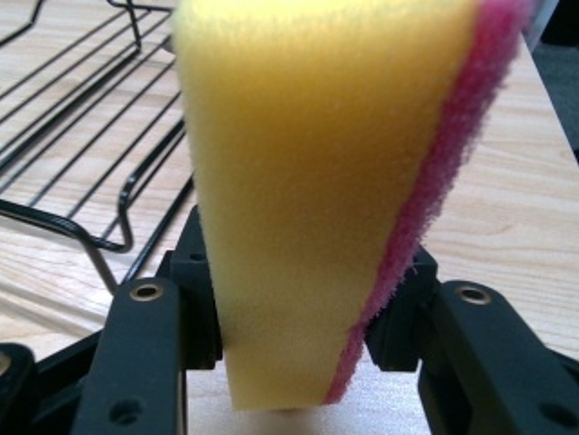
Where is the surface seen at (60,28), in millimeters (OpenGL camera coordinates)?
(-200, 166, -325)

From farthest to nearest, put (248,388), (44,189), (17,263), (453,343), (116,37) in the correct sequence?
(116,37) > (44,189) > (17,263) > (248,388) > (453,343)

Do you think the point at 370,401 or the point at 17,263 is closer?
the point at 370,401

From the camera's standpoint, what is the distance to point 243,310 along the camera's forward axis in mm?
63

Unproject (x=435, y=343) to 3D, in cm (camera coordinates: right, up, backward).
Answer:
(2.6, -2.3, -7.4)

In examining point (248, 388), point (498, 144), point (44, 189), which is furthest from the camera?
point (498, 144)

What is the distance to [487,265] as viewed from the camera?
17.3cm

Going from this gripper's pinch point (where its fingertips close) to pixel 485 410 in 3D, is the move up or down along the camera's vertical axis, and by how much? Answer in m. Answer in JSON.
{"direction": "down", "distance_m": 0.018}

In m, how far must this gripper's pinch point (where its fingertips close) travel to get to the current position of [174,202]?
0.092

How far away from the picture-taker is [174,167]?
8.13 inches

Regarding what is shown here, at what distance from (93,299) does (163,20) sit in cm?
27.2

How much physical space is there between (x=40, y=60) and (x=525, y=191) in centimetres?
33.6

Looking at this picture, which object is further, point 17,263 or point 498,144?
point 498,144

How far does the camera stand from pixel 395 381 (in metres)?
0.138

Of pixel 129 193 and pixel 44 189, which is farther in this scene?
pixel 44 189

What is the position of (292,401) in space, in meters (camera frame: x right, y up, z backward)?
(0.000, -0.043, -0.092)

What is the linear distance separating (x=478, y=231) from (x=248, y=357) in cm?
14.5

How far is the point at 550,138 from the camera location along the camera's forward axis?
0.233 meters

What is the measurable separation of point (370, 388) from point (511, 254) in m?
0.090

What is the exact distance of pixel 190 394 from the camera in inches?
5.19

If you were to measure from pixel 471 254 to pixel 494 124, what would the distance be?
10.4 cm

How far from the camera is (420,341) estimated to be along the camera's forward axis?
78 mm

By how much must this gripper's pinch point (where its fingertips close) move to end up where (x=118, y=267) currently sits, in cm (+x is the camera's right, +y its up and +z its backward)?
(-7.2, -1.5, -5.1)

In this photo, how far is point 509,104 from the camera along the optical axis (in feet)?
0.836

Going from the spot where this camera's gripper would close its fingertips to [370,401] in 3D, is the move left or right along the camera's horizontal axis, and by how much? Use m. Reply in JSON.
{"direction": "right", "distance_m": 0.028}

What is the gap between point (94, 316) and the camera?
0.487 feet

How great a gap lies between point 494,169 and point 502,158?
1.1cm
